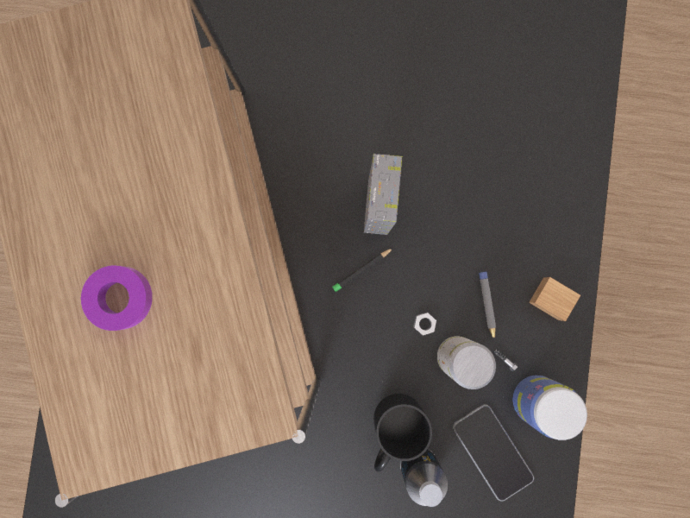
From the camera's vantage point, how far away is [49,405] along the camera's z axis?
1.884ft

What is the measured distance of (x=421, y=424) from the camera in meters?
0.909

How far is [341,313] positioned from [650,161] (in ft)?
4.255

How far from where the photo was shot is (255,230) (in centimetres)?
74.9

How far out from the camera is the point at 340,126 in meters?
0.941

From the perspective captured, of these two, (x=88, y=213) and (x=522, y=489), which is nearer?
(x=88, y=213)

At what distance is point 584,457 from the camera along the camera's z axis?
1673mm

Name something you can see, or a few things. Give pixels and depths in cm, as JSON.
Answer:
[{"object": "block", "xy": [555, 299], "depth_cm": 89.4}, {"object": "box", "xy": [382, 193], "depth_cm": 75.5}, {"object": "marker", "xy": [487, 303], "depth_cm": 91.1}]

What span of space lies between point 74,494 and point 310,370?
40.3 cm

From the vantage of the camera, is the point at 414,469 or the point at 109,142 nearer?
the point at 109,142

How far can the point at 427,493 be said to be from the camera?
77.1cm

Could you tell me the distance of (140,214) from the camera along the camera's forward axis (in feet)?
1.918

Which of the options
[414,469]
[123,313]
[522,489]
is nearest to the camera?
[123,313]

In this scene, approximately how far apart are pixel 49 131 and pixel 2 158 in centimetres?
5.7

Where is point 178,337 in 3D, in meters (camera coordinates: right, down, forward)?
(-0.171, 0.081, 0.577)

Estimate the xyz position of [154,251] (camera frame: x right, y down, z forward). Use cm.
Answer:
(-19.8, -0.8, 58.2)

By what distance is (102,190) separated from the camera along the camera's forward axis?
0.586 meters

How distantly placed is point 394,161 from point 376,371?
1.167 feet
